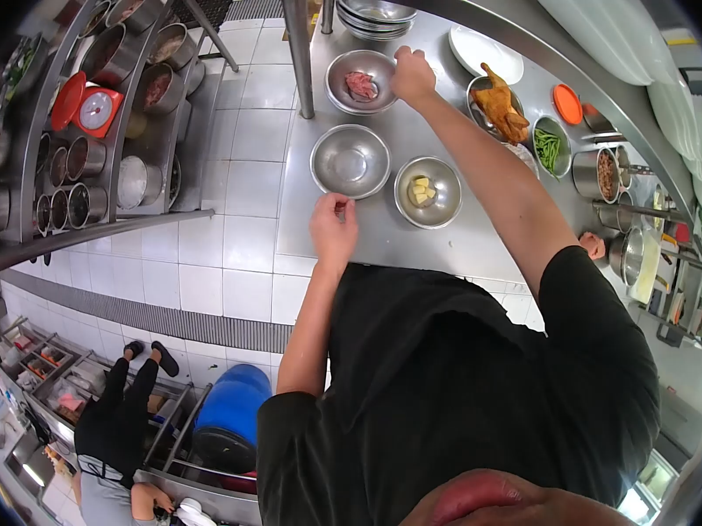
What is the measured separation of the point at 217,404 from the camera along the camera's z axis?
1.14 metres

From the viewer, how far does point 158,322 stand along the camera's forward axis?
1.46 m

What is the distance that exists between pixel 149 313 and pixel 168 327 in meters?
0.18

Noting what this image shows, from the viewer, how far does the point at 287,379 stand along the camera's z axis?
0.42m

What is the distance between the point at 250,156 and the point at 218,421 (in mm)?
1375

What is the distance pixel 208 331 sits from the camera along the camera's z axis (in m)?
1.53

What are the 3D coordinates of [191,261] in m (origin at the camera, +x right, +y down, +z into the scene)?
(-0.952, -0.018, 1.413)

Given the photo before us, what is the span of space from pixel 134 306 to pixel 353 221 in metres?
1.83

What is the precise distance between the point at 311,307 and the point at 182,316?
1475 mm

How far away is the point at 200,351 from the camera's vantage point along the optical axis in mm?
1545

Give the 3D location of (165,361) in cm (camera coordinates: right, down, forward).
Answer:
(-131.3, 68.6, 148.9)

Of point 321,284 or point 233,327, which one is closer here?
point 321,284

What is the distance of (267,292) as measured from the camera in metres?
1.51

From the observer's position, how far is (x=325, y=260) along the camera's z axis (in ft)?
1.49

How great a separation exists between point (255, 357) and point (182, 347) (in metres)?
0.54

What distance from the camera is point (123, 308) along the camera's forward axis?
1.41 m

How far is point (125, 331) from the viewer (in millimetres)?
1451

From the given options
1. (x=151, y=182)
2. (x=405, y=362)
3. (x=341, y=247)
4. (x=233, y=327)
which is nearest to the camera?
(x=405, y=362)

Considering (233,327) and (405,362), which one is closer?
(405,362)

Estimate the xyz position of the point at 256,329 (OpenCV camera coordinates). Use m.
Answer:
(-0.597, 0.416, 1.603)

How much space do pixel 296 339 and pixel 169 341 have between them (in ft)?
5.32

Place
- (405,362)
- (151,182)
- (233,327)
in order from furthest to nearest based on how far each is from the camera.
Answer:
(233,327), (151,182), (405,362)

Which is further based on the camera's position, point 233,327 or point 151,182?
point 233,327
